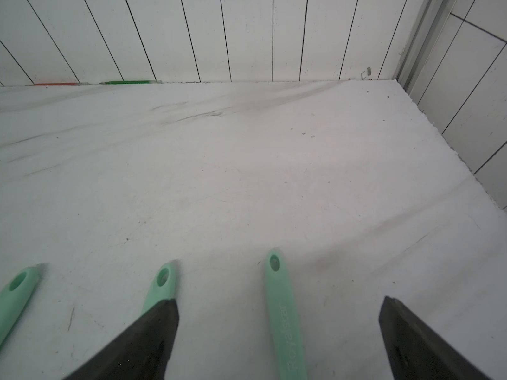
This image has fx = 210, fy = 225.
pre-approach fingertip alignment for the lettered mint handle at <286, 328> (centimetres)	1 to the right, 5 down
